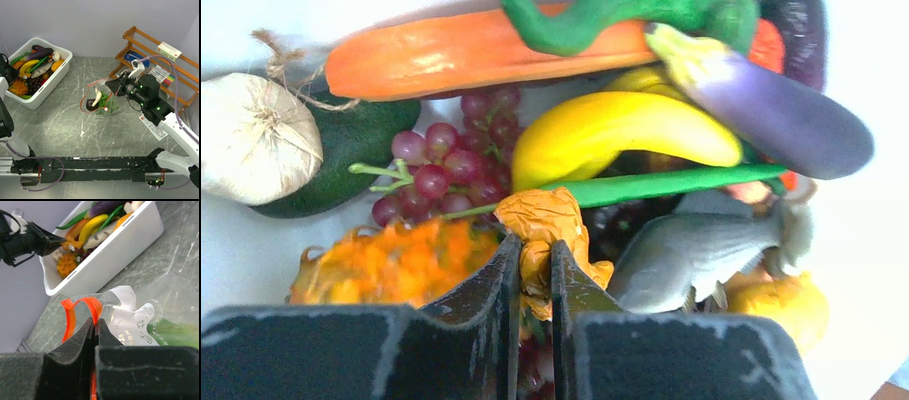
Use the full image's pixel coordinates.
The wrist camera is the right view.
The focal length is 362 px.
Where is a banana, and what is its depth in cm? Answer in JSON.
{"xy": [620, 135], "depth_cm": 19.5}
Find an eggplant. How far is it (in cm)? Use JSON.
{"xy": [778, 117], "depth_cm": 20.7}
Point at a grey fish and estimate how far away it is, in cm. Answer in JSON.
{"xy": [694, 251], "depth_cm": 22.8}
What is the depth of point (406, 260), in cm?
14.8
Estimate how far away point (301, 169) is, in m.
0.143
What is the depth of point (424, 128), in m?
0.198
